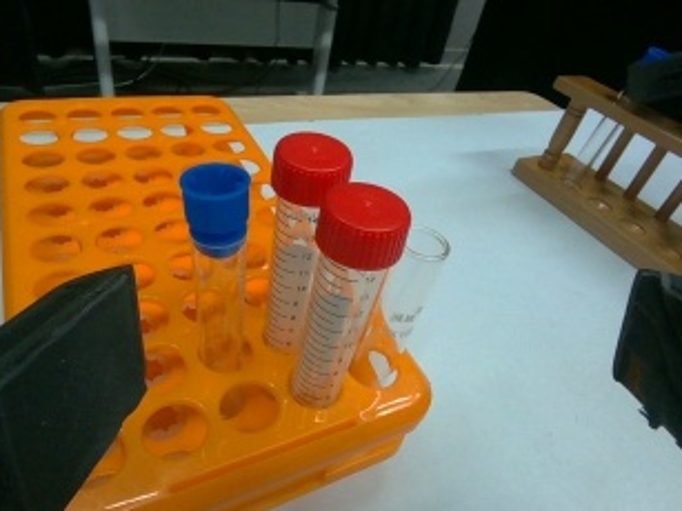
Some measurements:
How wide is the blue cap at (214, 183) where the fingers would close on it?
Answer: 14 millimeters
